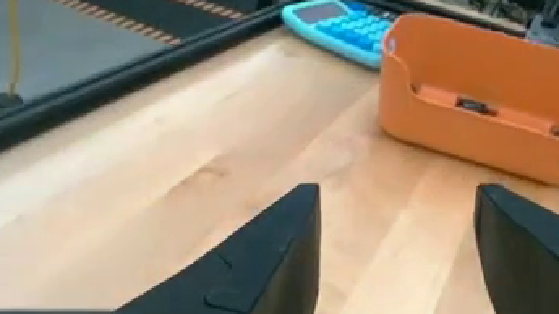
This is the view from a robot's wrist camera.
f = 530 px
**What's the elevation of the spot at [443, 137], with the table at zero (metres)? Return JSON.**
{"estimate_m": 0.024}

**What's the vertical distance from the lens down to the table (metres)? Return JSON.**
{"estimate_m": 0.235}

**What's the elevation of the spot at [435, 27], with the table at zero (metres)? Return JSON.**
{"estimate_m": 0.073}

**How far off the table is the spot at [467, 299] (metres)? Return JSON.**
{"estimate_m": 0.000}

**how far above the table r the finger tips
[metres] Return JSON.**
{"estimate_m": 0.168}

